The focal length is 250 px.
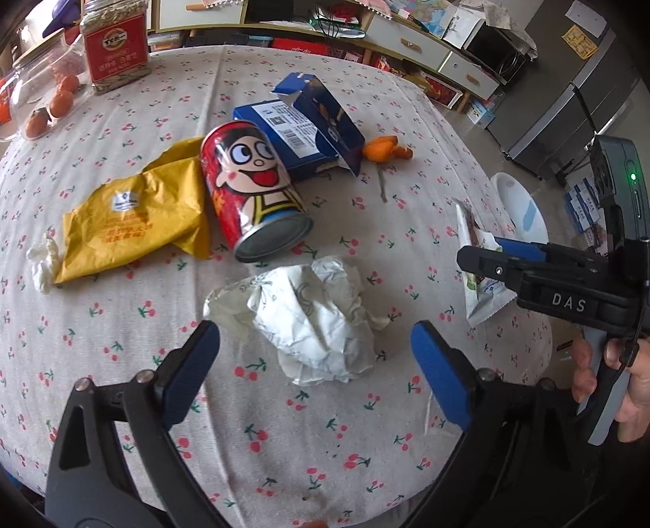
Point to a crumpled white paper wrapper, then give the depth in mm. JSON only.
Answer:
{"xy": [312, 321], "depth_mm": 108}

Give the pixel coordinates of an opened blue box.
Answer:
(309, 130)

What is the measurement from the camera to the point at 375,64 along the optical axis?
3.250ft

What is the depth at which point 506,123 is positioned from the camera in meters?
1.16

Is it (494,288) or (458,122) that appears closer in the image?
(494,288)

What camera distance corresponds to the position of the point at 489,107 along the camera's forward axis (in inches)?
46.61

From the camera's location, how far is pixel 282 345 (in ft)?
0.37

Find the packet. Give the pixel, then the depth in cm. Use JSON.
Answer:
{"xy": [479, 296], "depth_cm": 16.0}

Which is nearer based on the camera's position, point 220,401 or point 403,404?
point 220,401

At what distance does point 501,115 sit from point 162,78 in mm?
1934

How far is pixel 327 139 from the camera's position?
0.602 ft

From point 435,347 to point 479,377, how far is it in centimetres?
2.4

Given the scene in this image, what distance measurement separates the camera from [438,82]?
3.545 feet

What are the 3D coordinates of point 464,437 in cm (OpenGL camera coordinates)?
(4.0, -4.8, -4.4)

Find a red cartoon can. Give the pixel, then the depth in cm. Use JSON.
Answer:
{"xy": [251, 190], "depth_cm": 12.6}

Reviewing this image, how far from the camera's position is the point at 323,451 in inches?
4.61

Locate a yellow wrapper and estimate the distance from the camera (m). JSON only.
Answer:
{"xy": [130, 219], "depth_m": 0.132}

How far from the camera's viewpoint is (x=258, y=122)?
0.614 ft

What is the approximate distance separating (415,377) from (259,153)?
18.2 centimetres

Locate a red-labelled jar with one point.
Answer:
(115, 44)

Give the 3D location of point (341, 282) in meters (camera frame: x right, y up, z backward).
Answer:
(0.015, -0.015, -0.141)

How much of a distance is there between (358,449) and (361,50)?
1.44 meters

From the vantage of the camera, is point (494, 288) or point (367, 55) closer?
point (494, 288)
